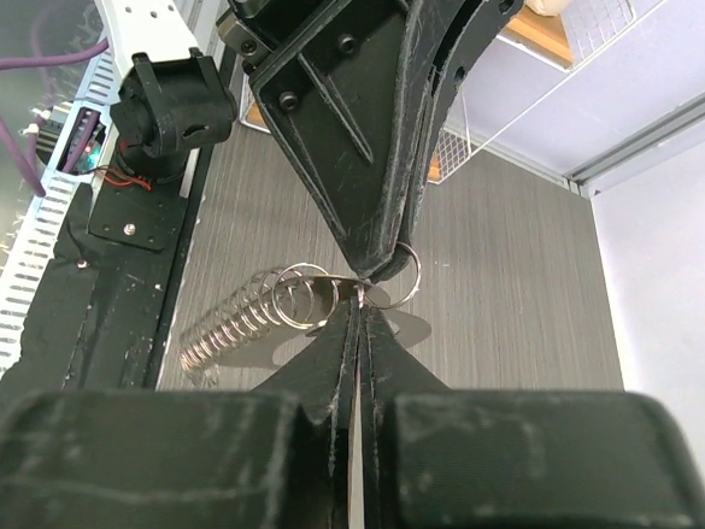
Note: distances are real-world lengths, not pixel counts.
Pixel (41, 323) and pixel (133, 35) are 24.6 centimetres apart.
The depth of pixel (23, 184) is 42.9 centimetres.
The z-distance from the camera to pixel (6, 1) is 48.0 centimetres.
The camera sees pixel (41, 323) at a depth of 39.9 centimetres.
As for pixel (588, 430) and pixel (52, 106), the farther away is pixel (52, 106).
